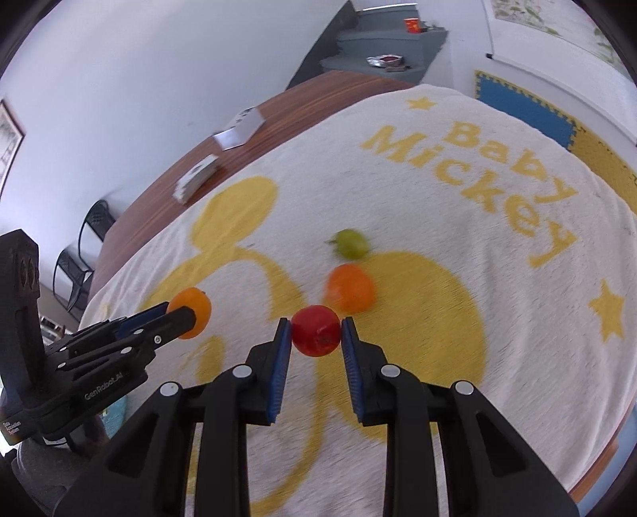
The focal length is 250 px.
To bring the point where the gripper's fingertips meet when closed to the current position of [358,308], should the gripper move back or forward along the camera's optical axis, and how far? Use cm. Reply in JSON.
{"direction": "forward", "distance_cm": 4.4}

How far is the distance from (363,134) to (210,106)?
1.705 meters

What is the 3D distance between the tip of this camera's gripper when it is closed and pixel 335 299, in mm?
50

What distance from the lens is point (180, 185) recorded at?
43.8cm

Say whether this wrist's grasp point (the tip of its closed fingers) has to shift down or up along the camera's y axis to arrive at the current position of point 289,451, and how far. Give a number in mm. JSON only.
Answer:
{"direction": "down", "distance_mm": 107}

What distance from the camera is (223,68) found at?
1.254 m

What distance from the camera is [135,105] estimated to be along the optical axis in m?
1.150

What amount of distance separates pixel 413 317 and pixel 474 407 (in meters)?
0.123

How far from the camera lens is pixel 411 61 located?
0.891 m

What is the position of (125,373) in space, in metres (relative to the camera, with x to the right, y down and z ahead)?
(-0.092, 0.053, 0.082)

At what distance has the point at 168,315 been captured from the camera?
143mm

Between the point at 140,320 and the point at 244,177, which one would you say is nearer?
the point at 140,320

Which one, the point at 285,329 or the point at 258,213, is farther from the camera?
the point at 258,213

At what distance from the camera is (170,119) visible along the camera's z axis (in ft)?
4.472

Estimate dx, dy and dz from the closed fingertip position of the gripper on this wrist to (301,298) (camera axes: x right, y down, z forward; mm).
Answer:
(-14, -5, 89)

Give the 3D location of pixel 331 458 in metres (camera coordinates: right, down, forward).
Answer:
(0.011, 0.140, 0.135)

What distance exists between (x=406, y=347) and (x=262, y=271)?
160mm

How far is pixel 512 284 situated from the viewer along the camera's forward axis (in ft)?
0.491

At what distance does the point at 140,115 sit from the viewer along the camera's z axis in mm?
1225

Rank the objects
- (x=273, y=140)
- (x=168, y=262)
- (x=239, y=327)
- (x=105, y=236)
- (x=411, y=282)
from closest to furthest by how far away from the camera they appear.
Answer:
1. (x=411, y=282)
2. (x=239, y=327)
3. (x=168, y=262)
4. (x=273, y=140)
5. (x=105, y=236)

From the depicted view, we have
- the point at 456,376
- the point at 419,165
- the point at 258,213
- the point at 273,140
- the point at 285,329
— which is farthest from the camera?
the point at 273,140

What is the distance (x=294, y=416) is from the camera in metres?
0.162

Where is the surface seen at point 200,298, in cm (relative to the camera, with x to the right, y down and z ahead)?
(-9.1, 2.8, 17.7)

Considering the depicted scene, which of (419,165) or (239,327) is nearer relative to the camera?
(239,327)

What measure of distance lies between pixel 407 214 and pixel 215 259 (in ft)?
0.758

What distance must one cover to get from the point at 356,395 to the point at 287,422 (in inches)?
4.78

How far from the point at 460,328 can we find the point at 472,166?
0.618 ft
